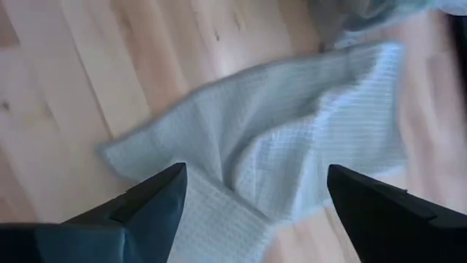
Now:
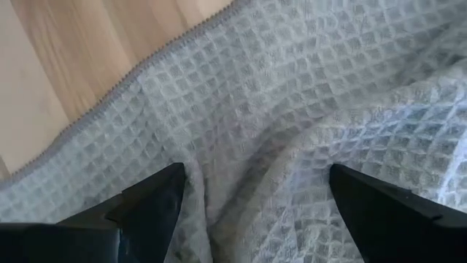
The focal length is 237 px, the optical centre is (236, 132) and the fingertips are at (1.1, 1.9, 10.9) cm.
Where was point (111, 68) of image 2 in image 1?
[175, 88]
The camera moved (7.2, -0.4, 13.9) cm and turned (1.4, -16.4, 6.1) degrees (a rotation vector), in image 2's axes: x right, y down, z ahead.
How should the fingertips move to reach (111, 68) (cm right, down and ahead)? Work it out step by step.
In image 1: (175, 88)
Lens distortion: small
Corrected for the turn = (175, 88) rotated by (-1.4, 16.4, -6.1) degrees = (240, 98)
Shift in x = 240 − 111 = 129 px
Pixels from centre = 240 − 236 = 4 px
Depth = (focal length × move right − pixels from centre × move ahead) ÷ shift = (237 × 7.2 − 4 × 13.9) ÷ 129 = (1706.4 − 55.6) ÷ 129 = 1650.8 ÷ 129 = 12.8 cm
Right of the camera = (x − centre x) × depth ÷ focal length = (111 − 236) × 12.8 ÷ 237 = -6.8 cm
Down from the camera = (y − centre y) × depth ÷ focal length = (68 − 132) × 12.8 ÷ 237 = -3.5 cm
Offset = (right, down, depth) − fingertips = (-6.8, -3.5, 12.8) − (1.1, 1.9, 10.9) = (-7.9, -5.4, 1.9) cm
Between the fingers? no
